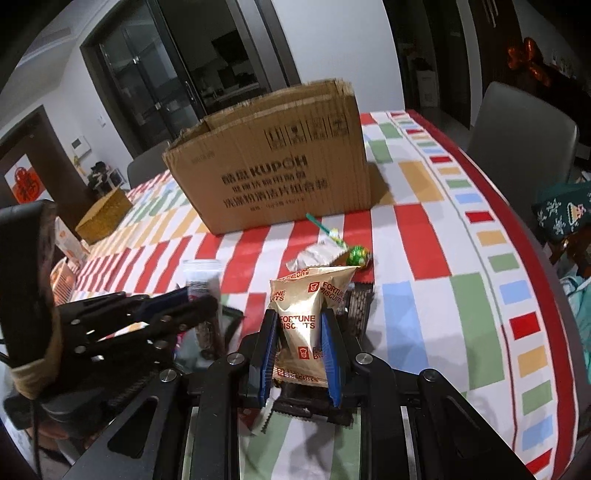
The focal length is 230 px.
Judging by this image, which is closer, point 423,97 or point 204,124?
point 204,124

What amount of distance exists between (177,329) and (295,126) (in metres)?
0.199

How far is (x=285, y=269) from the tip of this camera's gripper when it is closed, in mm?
127

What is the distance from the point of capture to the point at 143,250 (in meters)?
0.394

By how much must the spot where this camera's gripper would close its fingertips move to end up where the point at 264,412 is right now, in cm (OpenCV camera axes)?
(-3.0, 9.6, 2.8)

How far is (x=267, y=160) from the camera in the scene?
22.9 centimetres

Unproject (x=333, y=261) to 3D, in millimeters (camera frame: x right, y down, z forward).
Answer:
(30, 6, 193)

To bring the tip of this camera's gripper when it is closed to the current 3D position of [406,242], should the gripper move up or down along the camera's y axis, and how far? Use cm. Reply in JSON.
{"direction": "up", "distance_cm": 5.0}

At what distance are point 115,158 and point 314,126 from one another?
7.563 feet

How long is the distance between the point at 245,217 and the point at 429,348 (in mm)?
264

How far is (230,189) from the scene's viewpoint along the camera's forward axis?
0.263m

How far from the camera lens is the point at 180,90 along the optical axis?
1.178 m

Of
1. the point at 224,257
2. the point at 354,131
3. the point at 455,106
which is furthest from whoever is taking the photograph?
the point at 455,106

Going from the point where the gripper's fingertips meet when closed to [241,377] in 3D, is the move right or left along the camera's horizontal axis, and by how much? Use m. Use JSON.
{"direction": "left", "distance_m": 0.021}

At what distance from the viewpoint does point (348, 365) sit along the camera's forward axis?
71 mm

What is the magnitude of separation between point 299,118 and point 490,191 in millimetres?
285

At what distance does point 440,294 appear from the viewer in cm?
18.0

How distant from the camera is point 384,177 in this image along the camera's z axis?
0.316 meters

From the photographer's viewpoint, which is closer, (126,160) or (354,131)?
(354,131)

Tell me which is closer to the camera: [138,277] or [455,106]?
[138,277]

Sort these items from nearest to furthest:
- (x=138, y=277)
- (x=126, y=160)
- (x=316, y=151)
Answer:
(x=316, y=151) < (x=138, y=277) < (x=126, y=160)

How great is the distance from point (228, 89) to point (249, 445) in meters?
4.091

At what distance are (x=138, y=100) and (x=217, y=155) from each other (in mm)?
1937

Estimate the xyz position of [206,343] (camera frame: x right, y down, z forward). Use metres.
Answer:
(-0.080, 0.077, 0.175)

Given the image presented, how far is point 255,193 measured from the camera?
0.266 meters

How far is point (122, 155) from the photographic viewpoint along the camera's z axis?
4.844 feet

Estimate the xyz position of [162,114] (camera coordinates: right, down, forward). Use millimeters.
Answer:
(-1088, -1118, 1317)
